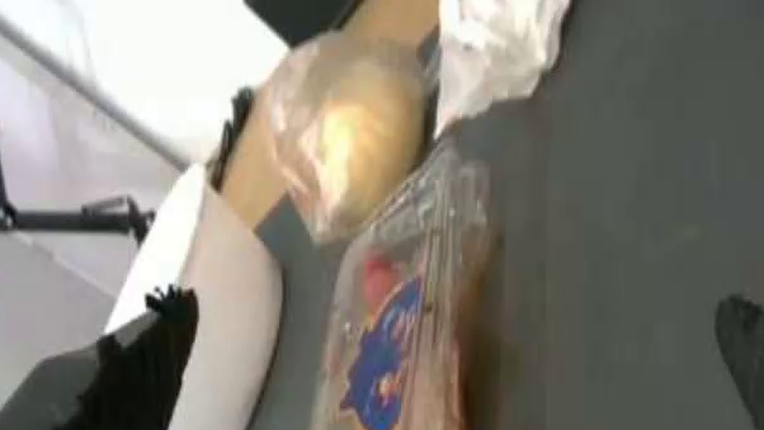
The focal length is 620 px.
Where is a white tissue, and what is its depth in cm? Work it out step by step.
Pixel: (504, 9)
Edges: (441, 27), (559, 30)
Apparent size = √((559 − 441)² + (30 − 27)²) = 118 px
Physical size ≈ 6.5 cm
Distance from the camera = focal length × physical size / apparent size = 620 × 6.5 / 118 = 34.2 cm
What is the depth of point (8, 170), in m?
1.115
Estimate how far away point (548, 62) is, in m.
0.324
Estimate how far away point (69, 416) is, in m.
0.081
